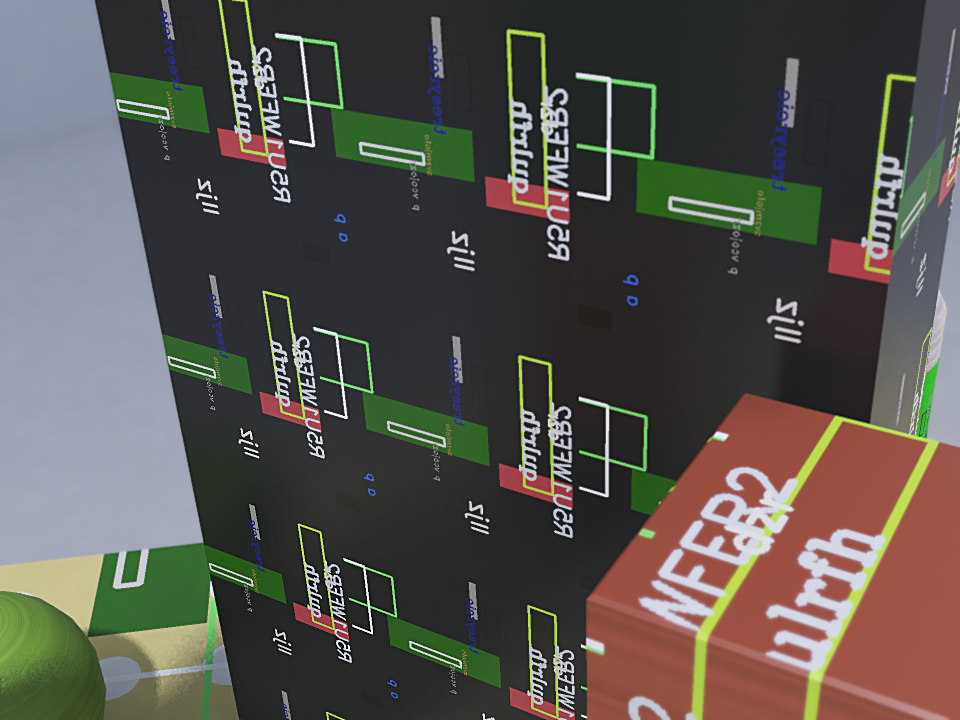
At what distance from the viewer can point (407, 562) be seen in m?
0.349

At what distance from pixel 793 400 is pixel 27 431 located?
2.057 meters

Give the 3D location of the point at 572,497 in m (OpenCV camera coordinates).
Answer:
(0.022, 0.033, 0.305)

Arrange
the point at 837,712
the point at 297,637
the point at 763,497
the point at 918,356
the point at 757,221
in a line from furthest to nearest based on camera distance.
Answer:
the point at 297,637 > the point at 918,356 > the point at 757,221 > the point at 763,497 > the point at 837,712

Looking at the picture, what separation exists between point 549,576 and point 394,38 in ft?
0.459

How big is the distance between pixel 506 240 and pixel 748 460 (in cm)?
7.9

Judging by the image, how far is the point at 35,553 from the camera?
1.849 metres

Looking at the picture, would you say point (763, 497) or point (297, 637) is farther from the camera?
point (297, 637)

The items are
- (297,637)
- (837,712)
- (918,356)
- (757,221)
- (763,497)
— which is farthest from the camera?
(297,637)

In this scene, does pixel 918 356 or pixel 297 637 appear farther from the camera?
pixel 297 637

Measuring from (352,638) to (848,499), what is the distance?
0.198m

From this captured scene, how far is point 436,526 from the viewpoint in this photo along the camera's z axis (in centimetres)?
33.6

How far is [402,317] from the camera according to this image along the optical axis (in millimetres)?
306

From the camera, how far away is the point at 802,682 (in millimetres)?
186

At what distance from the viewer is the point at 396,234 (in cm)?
29.5

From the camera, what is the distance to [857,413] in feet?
0.832

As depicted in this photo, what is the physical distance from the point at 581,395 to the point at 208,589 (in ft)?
0.900

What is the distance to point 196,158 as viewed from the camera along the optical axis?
0.317m

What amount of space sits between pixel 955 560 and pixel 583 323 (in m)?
0.101

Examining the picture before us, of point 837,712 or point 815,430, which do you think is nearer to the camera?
point 837,712

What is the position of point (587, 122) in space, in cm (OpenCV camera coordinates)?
(2.2, -4.8, 25.4)

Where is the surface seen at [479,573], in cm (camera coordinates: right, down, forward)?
(0.0, 5.7, 33.5)

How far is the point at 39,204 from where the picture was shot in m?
3.000
